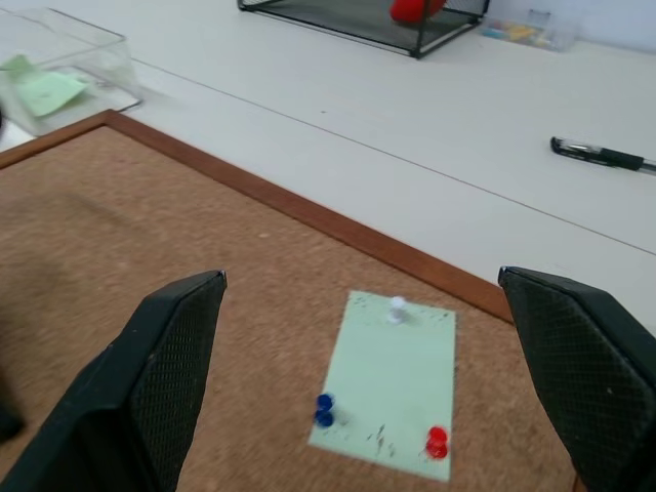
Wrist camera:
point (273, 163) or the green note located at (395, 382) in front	The green note located at (395, 382).
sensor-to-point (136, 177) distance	26.2 centimetres.
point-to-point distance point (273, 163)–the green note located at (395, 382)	19.0 centimetres.
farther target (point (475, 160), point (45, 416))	Point (475, 160).
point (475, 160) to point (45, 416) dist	29.6 centimetres.
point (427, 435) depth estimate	14.5 centimetres.
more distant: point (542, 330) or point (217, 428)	Point (217, 428).
